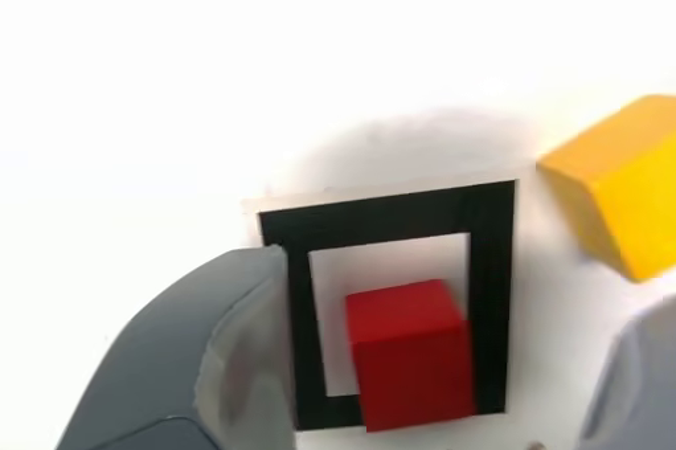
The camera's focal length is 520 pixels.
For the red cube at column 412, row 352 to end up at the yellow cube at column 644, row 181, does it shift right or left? Right.
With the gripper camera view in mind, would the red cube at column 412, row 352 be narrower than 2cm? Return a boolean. False
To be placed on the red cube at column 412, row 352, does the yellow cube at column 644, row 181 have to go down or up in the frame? Down.
